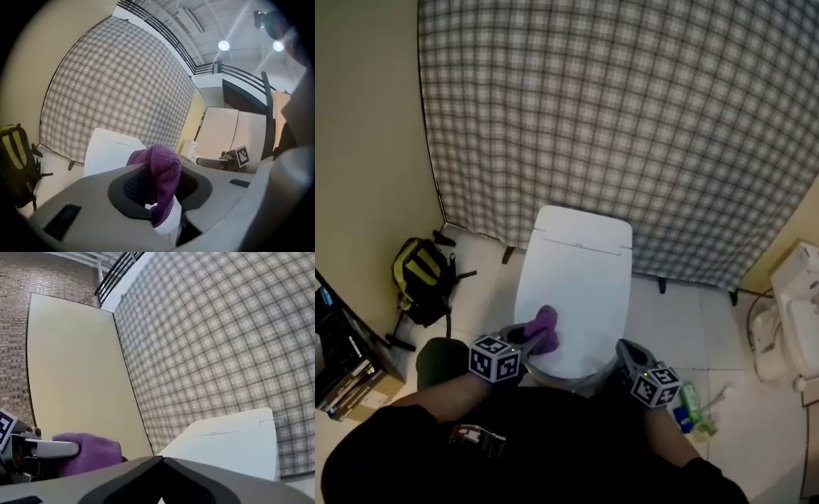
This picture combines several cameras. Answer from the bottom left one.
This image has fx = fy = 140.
The surface at <230, 423> is how far from the camera? Use cm.
around 51.4 cm
How much extra distance from the camera does the surface at <83, 355> have compared with the toilet lid @ <226, 439>? Use cm.
around 70.4 cm
Is the surface at <81, 330> located more distant from the camera compared to the surface at <247, 416>? Yes or no?
yes
Where along the depth axis is the surface at <92, 430>, counting from the camera? Use cm.
around 93.3 cm
what is distance of the surface at <242, 480> to the camera
Use cm.
around 5.4 cm
I want to know how far the surface at <160, 370> is from the camera. Use cm.
around 103.3 cm
For the log: distance between the toilet lid @ <226, 439> and the surface at <83, 355>? Use cm.
around 117.9 cm
